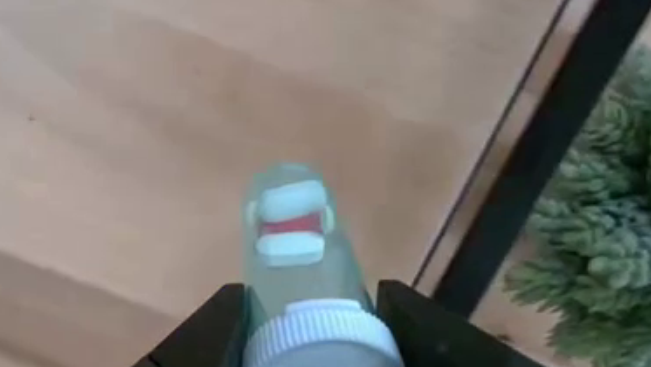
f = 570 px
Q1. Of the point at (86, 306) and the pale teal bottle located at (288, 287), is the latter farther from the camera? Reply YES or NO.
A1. NO

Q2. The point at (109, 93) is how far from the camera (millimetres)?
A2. 148 mm

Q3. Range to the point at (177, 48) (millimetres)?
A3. 147 mm

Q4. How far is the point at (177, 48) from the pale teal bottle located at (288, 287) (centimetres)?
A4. 8.2 cm

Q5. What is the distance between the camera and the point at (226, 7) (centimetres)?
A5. 14.5 cm

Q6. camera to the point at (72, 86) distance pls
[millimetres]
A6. 147 mm

